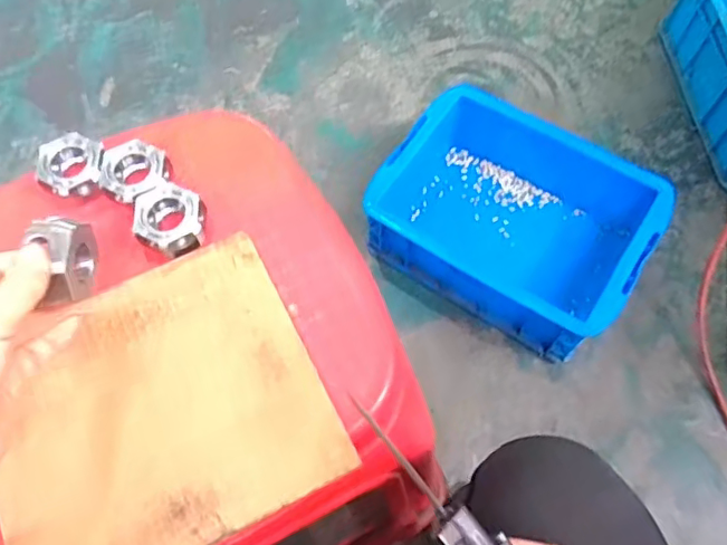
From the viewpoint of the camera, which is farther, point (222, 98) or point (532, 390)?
point (222, 98)

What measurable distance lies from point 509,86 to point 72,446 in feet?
3.323

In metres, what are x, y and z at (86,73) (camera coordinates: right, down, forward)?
(-0.526, -0.378, 1.181)

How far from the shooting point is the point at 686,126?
1107 millimetres

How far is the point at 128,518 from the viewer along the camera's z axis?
355mm

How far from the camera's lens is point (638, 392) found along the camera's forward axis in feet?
2.961

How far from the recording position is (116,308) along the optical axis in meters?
0.412

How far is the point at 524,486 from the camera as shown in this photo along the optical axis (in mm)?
432

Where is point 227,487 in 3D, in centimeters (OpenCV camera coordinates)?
(-7.9, 12.5, 36.3)

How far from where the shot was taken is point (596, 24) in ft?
4.049

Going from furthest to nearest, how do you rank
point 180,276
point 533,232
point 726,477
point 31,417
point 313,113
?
point 313,113, point 533,232, point 726,477, point 180,276, point 31,417

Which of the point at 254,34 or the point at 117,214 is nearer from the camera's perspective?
the point at 117,214

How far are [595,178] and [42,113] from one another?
97.1 cm

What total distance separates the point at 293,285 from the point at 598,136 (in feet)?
2.775

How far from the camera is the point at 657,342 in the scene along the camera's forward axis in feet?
3.076

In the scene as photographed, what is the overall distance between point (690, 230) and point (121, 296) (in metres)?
0.940

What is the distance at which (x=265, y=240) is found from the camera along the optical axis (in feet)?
1.430

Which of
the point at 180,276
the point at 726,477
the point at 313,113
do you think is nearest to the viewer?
the point at 180,276

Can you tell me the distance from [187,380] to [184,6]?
3.568ft

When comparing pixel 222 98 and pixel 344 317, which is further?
pixel 222 98

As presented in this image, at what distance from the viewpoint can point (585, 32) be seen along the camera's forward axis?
4.020ft

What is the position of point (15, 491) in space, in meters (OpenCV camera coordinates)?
(-0.202, 0.127, 0.360)

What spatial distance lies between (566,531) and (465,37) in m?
1.015
